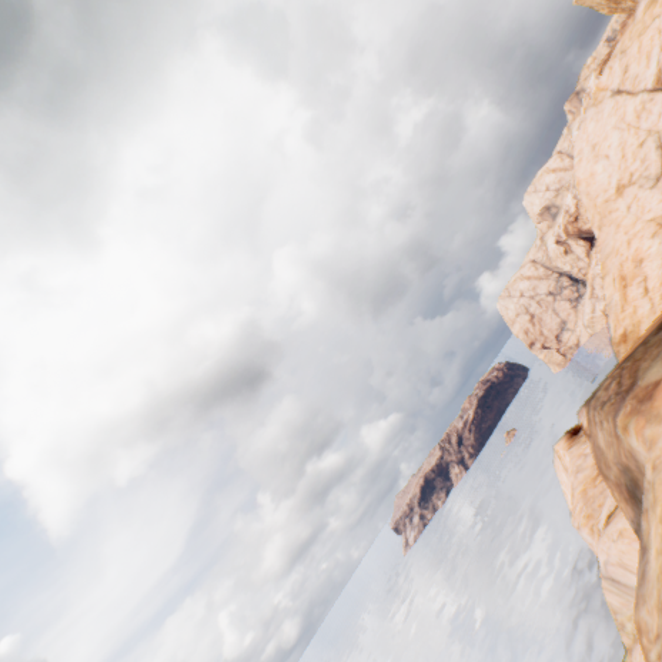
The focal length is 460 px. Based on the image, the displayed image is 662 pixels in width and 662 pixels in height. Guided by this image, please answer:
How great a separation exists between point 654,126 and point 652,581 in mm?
14860

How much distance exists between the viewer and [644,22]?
1607 cm

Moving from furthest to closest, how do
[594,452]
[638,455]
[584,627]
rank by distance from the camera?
[584,627], [594,452], [638,455]

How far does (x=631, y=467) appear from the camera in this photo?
970 cm

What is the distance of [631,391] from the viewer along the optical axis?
10031 mm

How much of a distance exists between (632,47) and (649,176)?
17.0 ft

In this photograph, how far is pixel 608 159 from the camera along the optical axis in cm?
1779

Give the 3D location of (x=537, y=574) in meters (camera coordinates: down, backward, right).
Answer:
(37.07, -78.31, 31.72)

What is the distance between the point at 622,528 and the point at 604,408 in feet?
21.3

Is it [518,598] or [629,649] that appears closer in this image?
[629,649]

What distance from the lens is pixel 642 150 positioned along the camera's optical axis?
53.5 ft

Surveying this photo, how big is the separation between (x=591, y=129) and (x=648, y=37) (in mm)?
3615

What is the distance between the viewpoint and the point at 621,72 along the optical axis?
687 inches

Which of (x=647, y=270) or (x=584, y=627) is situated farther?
(x=584, y=627)

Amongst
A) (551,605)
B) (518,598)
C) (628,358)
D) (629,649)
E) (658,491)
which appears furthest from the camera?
(518,598)

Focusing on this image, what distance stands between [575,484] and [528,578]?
2658 inches

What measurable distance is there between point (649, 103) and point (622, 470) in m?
13.1

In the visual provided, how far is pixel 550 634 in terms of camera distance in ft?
210

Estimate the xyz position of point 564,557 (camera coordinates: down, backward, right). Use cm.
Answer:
(3207, -7309, 3356)

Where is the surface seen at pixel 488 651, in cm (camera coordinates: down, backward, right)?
(4853, -7800, 2379)

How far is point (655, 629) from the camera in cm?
735

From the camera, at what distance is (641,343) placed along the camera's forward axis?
1104cm

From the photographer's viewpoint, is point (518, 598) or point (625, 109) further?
point (518, 598)
